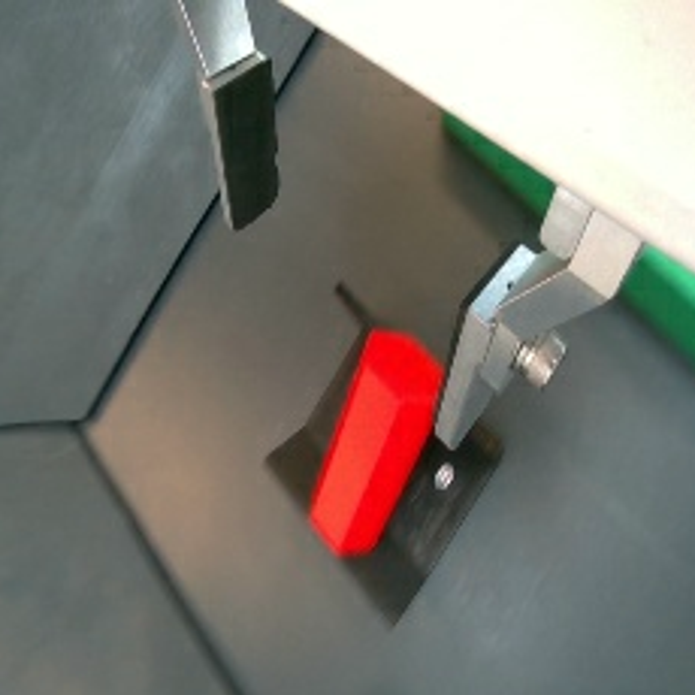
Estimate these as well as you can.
Before the grasp: does the bright red hexagonal prism fit within a 1.5 inches grip aperture? no
Estimate the camera's range to the bright red hexagonal prism. Roughly is fine. Say it as you would aloud. ten inches
